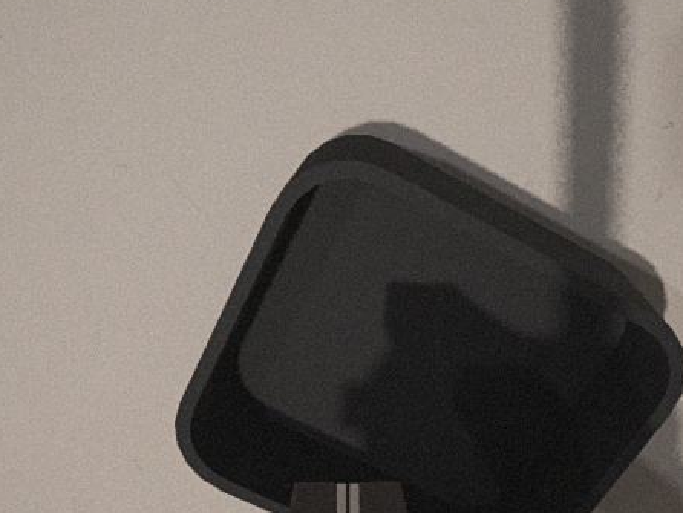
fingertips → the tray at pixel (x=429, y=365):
0.10m.
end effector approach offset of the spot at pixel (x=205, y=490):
0.07m.
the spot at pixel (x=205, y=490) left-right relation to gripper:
Left.
